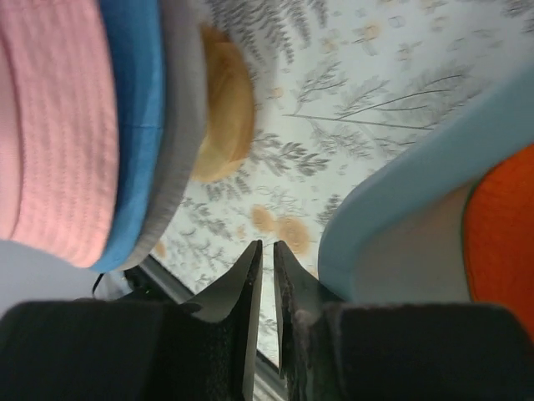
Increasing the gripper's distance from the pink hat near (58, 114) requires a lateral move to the right.
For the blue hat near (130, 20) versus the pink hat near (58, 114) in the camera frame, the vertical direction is up.
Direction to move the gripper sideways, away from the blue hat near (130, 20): right.
